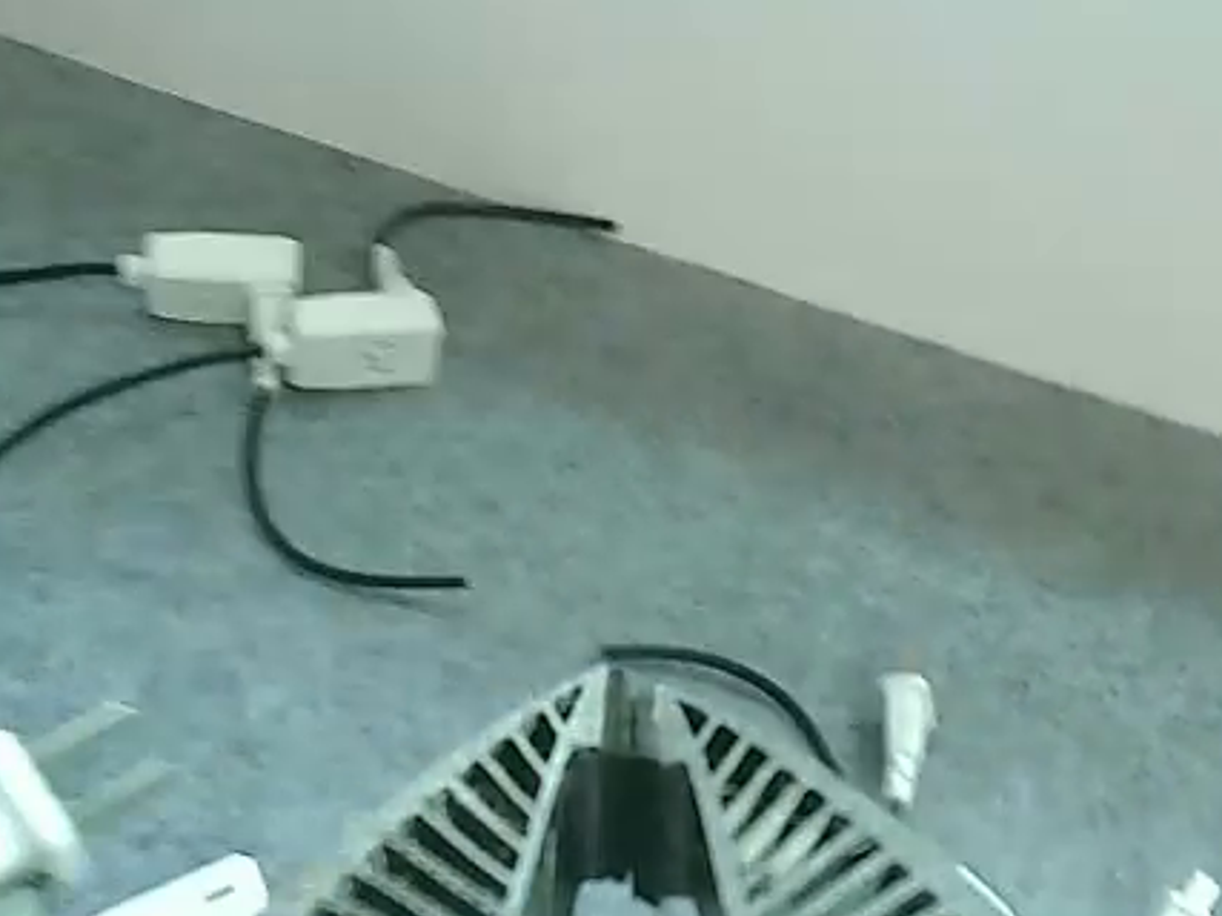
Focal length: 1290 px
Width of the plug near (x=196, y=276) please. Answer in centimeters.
3.3
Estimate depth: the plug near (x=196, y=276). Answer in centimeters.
47.3
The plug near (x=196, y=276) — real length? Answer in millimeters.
66
